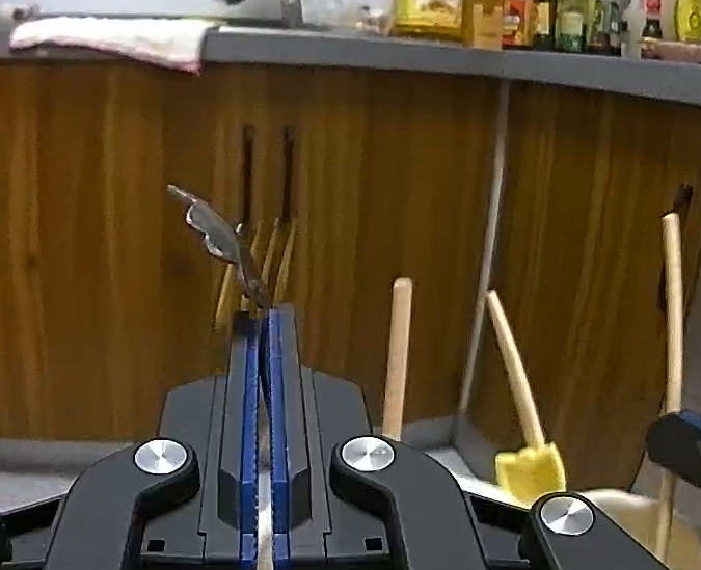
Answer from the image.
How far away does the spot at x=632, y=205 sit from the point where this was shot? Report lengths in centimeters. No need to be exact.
77
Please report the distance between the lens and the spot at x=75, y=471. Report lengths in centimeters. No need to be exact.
107
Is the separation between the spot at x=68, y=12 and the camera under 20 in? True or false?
false
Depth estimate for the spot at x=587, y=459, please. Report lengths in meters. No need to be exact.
0.88
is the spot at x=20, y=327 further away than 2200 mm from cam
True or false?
false
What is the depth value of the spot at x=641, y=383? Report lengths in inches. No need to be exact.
30
